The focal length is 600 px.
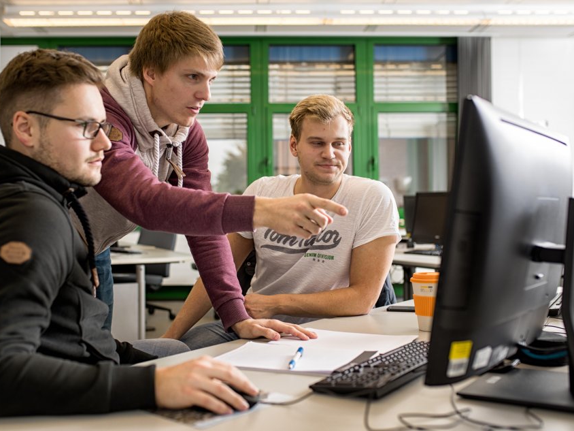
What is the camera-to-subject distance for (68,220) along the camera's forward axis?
39.1 inches

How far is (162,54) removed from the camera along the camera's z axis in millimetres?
1453

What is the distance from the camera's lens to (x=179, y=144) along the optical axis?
167cm

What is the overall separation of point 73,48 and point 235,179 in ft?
7.68

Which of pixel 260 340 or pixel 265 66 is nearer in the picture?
pixel 260 340

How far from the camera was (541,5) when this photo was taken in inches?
225

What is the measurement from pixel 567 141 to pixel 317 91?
587 cm

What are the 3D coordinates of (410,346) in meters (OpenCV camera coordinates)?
(0.25, 0.26, 1.20)

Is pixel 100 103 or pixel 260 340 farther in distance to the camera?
pixel 260 340

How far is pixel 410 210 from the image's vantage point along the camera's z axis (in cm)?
516

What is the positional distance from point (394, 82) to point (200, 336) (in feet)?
18.1

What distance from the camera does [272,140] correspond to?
665cm

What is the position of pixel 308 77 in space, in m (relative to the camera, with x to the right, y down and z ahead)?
(0.24, -1.55, 6.74)

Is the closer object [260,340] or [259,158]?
[260,340]

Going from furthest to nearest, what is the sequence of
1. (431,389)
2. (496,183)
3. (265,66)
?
(265,66), (431,389), (496,183)

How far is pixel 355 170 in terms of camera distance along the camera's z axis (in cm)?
673

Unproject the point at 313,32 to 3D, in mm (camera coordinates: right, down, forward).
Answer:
(289, -1978, 6459)

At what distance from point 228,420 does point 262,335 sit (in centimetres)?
56

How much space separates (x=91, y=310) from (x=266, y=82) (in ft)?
19.0

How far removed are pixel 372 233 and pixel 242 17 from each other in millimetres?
4330

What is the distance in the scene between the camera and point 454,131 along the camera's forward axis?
680 cm

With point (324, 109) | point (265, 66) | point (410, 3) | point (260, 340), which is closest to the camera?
point (260, 340)

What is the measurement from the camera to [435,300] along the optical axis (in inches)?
30.6
